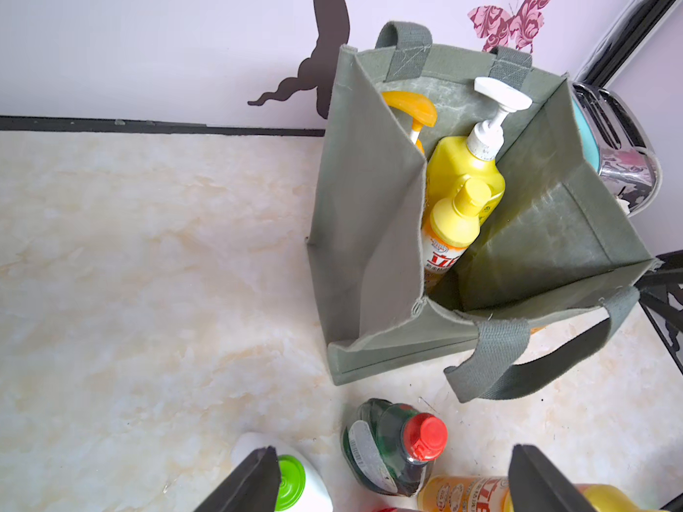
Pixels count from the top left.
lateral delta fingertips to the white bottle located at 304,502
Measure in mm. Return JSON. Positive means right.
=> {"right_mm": -59}
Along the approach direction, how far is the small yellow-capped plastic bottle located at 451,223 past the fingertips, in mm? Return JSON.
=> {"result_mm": 250}
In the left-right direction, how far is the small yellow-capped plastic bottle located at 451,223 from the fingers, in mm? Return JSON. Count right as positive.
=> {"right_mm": 59}
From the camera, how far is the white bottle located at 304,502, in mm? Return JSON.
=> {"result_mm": 223}
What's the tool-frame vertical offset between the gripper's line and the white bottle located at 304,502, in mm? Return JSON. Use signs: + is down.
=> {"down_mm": 138}
